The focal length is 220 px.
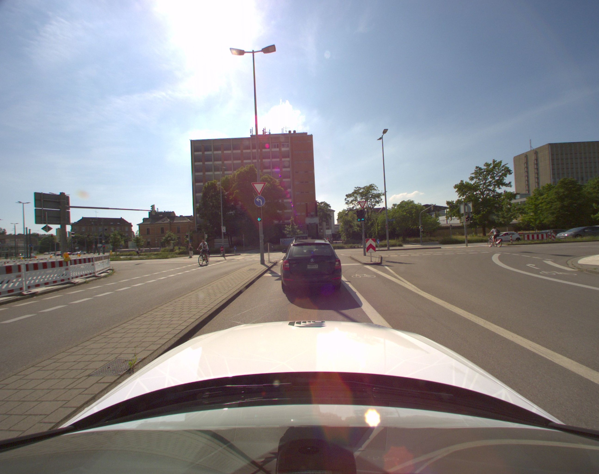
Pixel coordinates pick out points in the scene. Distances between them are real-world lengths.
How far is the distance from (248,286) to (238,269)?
5.01 m

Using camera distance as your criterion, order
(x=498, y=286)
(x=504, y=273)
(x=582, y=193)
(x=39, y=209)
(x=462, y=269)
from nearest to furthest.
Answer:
(x=498, y=286), (x=504, y=273), (x=462, y=269), (x=39, y=209), (x=582, y=193)

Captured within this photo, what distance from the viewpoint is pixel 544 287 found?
612 cm

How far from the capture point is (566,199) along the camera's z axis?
44114 millimetres

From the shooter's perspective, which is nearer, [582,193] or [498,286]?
[498,286]

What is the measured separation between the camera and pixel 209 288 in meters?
6.49

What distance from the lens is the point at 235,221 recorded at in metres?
48.0

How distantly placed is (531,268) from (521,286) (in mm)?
4307

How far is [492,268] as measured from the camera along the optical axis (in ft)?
31.3

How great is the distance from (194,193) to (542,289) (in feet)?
283

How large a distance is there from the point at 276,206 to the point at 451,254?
48.1 meters

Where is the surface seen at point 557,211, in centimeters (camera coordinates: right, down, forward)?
(5067, -470, 4473)

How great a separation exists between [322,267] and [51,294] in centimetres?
1003

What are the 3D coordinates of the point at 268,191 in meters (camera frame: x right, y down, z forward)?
(-7.89, -9.78, 50.87)

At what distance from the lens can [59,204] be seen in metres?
18.0

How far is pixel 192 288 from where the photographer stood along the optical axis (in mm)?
7164

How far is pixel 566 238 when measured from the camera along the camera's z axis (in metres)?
22.1

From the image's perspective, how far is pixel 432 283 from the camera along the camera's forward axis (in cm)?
699

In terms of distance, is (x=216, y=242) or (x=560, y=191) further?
(x=216, y=242)

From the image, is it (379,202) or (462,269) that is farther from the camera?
(379,202)

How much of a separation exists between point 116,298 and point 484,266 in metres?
13.8

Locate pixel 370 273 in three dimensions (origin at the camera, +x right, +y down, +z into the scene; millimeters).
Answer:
(2691, 1504, 9096)

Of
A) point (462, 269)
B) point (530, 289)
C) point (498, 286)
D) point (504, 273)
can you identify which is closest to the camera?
point (530, 289)
